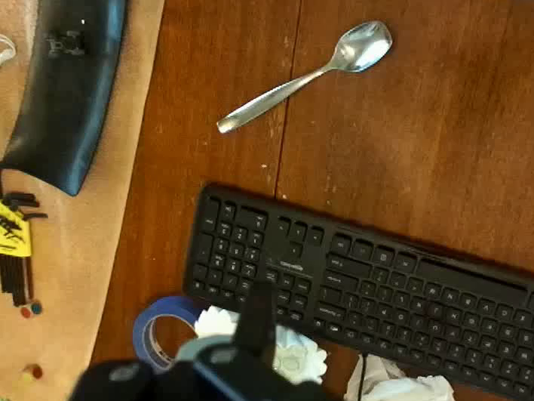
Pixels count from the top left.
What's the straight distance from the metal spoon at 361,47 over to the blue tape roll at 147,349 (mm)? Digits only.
437
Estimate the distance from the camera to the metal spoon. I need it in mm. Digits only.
525
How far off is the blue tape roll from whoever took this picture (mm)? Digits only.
687
